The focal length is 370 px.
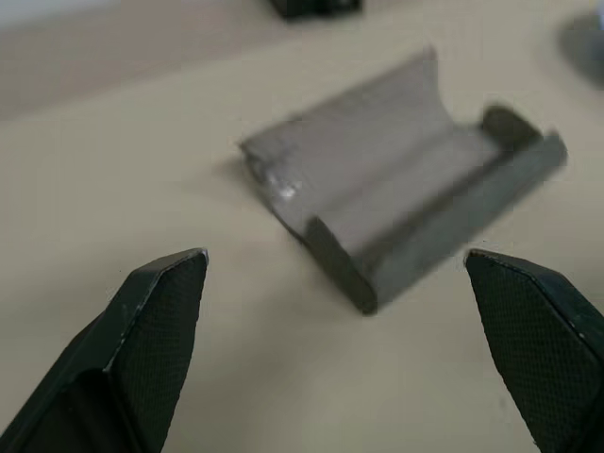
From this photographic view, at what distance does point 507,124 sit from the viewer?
0.749 ft

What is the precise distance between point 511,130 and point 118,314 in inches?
9.53

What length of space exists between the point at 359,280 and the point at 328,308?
24mm

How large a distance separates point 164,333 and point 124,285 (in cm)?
1.2

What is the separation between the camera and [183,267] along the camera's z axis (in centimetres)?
8.4

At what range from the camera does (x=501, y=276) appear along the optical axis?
85 millimetres

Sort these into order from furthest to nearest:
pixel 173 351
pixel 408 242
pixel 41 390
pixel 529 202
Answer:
pixel 529 202
pixel 408 242
pixel 173 351
pixel 41 390

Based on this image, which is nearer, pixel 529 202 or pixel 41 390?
pixel 41 390

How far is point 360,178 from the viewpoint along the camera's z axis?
0.234 metres

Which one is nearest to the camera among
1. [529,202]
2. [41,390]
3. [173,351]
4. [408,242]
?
[41,390]

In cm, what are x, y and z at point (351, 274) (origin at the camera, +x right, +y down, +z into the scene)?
(2.3, 2.1, 17.4)

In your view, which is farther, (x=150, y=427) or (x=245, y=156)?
(x=245, y=156)

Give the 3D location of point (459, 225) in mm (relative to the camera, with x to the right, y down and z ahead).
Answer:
(78, -2, 184)

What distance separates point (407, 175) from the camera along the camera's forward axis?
235 mm

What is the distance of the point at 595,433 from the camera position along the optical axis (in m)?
0.057

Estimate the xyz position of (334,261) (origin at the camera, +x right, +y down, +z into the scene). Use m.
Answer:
(0.016, 0.016, 0.183)

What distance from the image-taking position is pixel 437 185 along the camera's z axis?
22.9 cm

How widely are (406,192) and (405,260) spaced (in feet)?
0.227

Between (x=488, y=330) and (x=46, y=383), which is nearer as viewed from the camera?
(x=46, y=383)

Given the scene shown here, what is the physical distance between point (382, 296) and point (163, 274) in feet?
0.375

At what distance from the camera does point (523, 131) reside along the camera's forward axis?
8.72 inches

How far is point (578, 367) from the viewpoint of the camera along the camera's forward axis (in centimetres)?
6.1

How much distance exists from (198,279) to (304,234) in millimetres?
117
